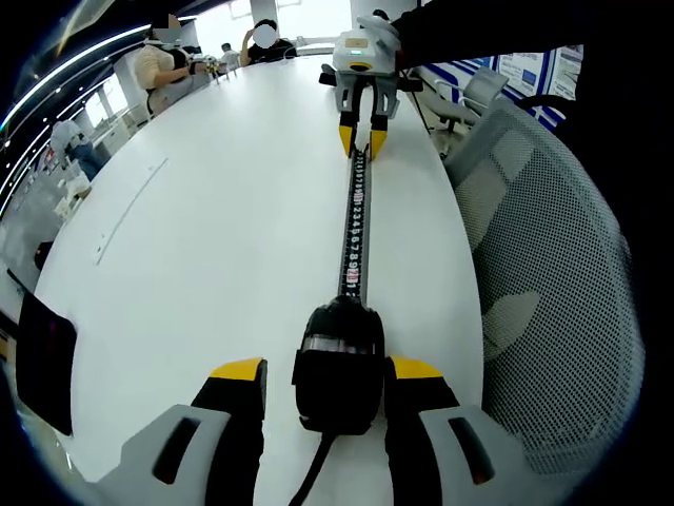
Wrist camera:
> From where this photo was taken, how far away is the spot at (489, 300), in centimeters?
21.2 cm.
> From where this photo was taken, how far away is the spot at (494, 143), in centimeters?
22.0 cm.
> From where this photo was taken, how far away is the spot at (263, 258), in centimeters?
23.1 cm.
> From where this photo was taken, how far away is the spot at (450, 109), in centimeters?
125.9 cm.
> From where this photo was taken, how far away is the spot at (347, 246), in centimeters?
22.7 cm.
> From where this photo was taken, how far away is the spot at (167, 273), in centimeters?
22.5 cm.
